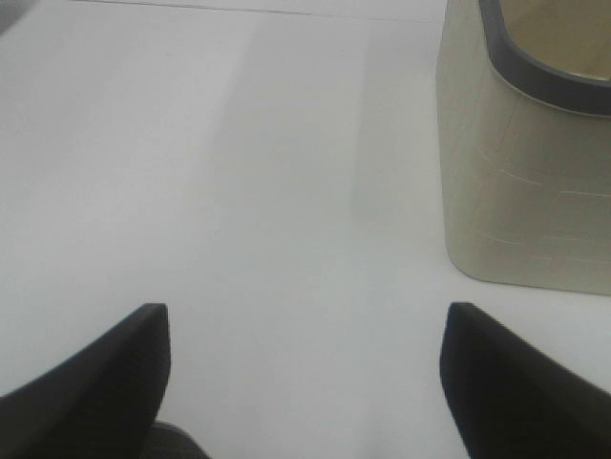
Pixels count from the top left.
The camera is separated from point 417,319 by 37cm.
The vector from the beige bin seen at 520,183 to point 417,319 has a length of 13cm.
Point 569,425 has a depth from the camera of 7cm.
